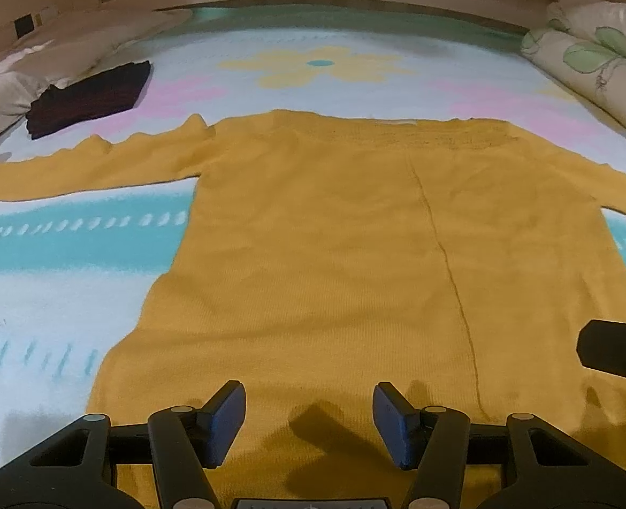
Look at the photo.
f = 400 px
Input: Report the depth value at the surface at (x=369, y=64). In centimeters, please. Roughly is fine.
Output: 63 cm, roughly.
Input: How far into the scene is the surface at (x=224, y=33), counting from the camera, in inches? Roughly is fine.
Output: Roughly 32 in from the viewpoint.
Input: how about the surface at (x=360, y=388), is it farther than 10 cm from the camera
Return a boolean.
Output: true
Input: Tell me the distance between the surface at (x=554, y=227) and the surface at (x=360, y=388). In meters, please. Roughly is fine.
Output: Roughly 0.23 m in a straight line.
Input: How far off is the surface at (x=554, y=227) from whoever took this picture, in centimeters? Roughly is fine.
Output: Around 30 cm.
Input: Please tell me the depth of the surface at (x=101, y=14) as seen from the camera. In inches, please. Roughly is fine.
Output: It's 35 in away.
